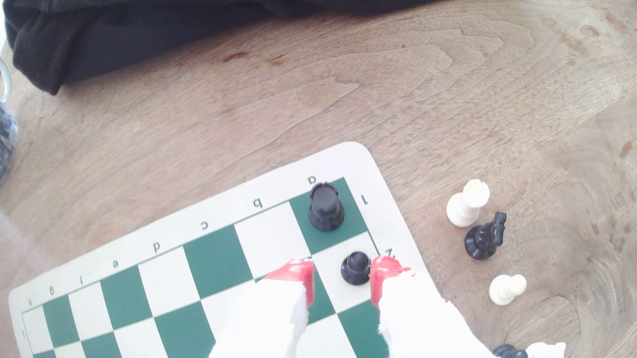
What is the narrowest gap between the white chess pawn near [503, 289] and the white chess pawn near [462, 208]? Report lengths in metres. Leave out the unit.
0.04
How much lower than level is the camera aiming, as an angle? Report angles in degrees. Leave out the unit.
68
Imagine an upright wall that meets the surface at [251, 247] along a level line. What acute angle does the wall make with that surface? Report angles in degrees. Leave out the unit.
89
